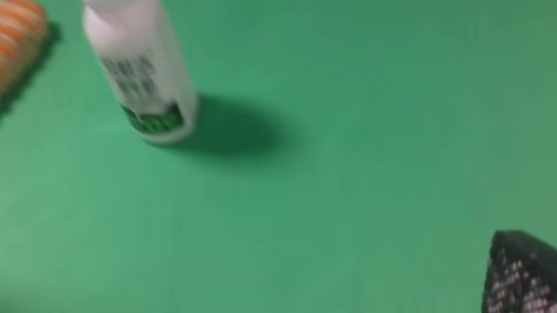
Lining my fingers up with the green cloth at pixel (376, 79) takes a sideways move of 12.5 centimetres right.
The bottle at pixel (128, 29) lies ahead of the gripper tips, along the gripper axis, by 29.8 centimetres.
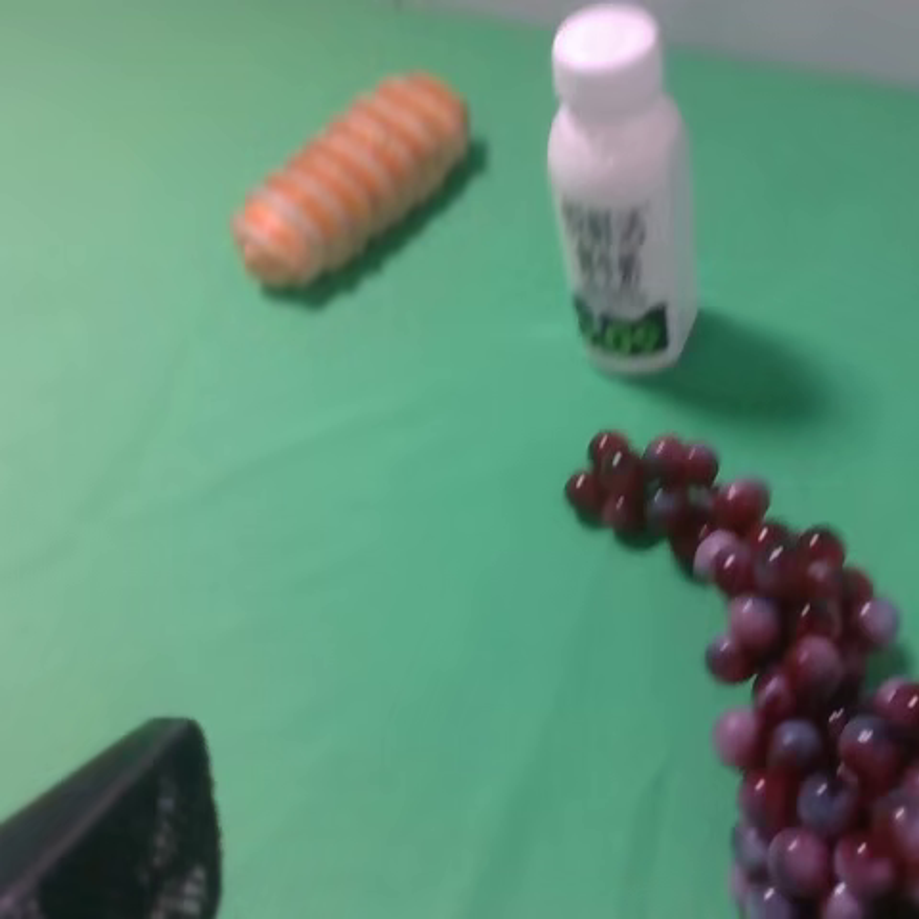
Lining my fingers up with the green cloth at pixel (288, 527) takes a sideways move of 13.8 centimetres left.
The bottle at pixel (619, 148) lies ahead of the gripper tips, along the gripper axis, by 34.0 centimetres.
